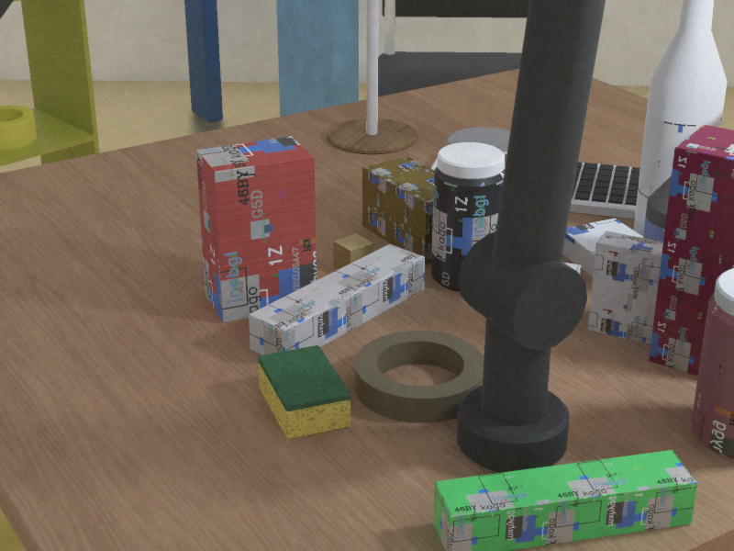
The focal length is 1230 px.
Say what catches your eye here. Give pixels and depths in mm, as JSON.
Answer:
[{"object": "jar", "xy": [463, 205], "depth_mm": 1183}, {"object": "sponge", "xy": [304, 391], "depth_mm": 1003}]

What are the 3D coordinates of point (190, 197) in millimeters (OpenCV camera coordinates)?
(-208, -91, 1445)

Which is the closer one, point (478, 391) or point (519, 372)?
point (519, 372)

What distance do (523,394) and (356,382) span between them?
17.0 centimetres

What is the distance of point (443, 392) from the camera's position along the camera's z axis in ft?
3.35

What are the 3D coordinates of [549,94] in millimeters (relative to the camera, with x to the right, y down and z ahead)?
(125, -125, 844)

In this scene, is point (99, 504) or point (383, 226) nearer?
point (99, 504)

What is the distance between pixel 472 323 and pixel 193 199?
426 millimetres

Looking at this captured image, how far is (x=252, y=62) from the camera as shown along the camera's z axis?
4460mm

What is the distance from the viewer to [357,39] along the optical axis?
11.848 feet

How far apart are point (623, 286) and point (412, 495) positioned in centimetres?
32.0

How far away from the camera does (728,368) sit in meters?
0.94

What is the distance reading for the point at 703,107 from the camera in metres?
1.23

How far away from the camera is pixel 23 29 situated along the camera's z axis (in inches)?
174.26

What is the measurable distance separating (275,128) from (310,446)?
2.466 feet

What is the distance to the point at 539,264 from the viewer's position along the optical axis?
895 mm

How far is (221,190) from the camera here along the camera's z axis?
43.84 inches
